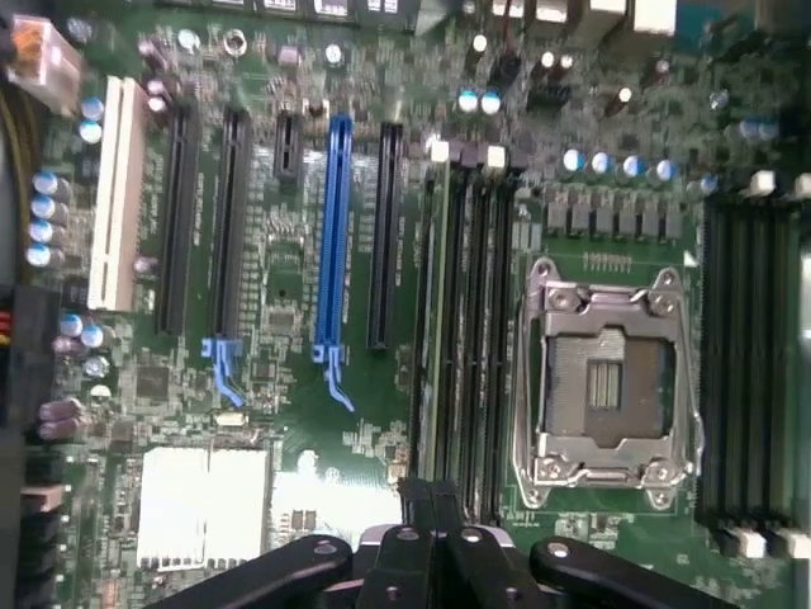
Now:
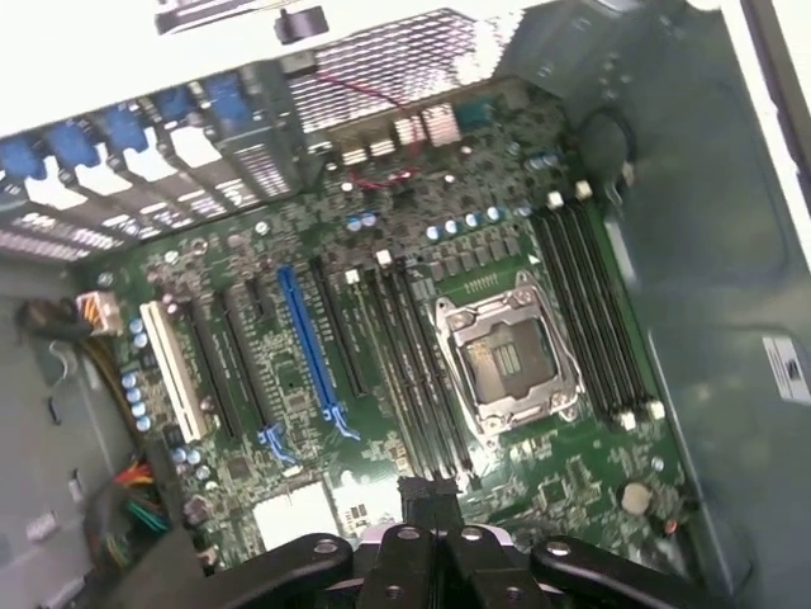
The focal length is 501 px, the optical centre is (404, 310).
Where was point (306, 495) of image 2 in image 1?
[235, 464]
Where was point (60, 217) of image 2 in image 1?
out of view
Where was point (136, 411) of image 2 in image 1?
[36, 232]
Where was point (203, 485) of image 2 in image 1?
[89, 386]
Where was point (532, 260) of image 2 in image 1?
[687, 261]
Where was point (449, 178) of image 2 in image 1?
[625, 95]
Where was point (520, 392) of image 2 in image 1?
[605, 439]
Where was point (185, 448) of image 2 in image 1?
[85, 318]
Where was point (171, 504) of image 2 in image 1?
[22, 391]
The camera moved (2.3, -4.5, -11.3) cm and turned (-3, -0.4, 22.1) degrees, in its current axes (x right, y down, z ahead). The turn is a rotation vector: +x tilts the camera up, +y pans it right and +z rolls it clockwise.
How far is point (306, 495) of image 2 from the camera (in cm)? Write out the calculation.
In image 1: (235, 464)
Lens distortion: small
Without the rotation = (235, 464) rotated by (3, 0.4, -22.1) degrees = (306, 486)
Disparity in y = 486 - 495 = -9 px, too small to triangulate
Estimated depth ~ 30.6 cm
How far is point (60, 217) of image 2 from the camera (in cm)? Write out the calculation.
In image 1: out of view, so can't triangulate
Estimated depth ~ 22.9 cm
